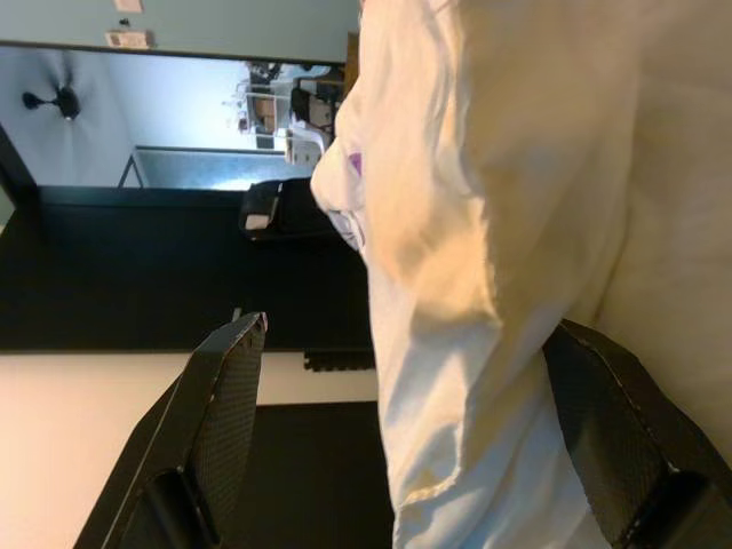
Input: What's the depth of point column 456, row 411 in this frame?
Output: 8 cm
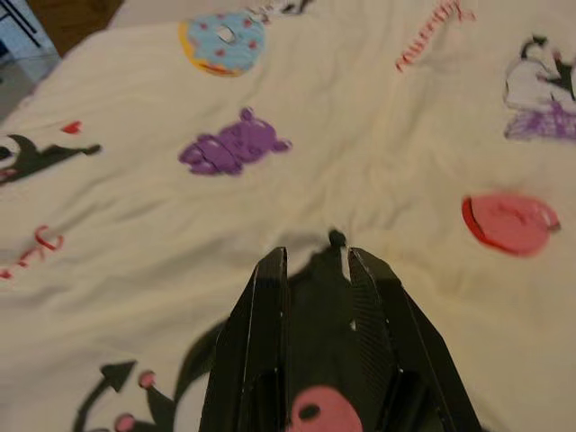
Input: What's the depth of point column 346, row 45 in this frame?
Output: 46 cm
